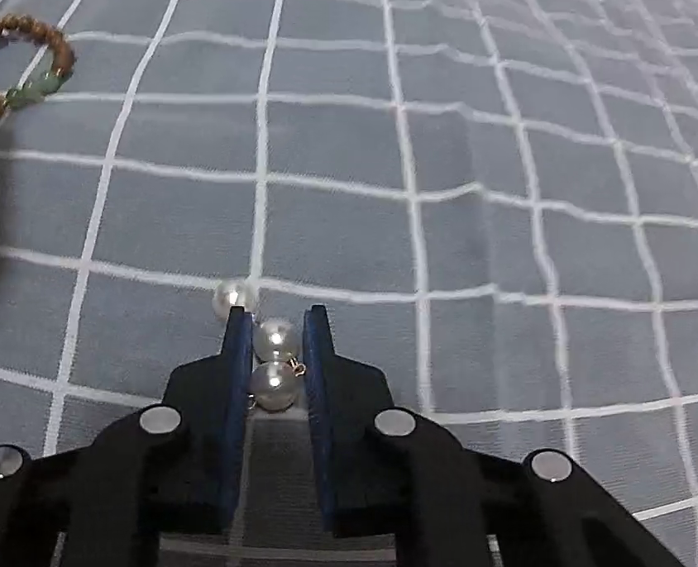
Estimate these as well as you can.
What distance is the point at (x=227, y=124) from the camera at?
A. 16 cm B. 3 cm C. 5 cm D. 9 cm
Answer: A
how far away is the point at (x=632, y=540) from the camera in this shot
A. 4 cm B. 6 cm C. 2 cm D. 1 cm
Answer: B
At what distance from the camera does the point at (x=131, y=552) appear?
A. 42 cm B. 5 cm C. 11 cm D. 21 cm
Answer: B
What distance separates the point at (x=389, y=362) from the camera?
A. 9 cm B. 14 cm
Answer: B
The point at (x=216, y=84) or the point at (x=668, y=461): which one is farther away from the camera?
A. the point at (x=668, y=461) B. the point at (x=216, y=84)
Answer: B
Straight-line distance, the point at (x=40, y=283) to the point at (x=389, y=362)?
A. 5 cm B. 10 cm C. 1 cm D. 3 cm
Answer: B
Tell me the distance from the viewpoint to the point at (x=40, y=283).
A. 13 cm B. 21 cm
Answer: A
